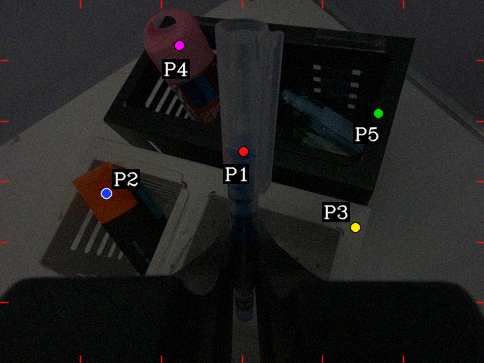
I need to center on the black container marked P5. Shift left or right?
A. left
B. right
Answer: B.
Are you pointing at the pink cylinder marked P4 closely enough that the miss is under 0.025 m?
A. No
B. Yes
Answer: A.
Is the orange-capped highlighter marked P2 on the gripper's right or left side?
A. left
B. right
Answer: A.
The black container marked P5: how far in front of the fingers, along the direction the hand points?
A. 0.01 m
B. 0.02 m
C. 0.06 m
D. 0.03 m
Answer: C.
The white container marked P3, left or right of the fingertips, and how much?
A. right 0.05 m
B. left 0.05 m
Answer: A.
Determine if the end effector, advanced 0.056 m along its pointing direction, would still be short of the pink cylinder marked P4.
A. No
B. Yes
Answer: B.
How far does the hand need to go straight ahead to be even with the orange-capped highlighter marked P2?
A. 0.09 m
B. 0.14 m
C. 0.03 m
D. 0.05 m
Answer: C.
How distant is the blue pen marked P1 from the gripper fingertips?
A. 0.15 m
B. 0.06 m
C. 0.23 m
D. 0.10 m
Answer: B.
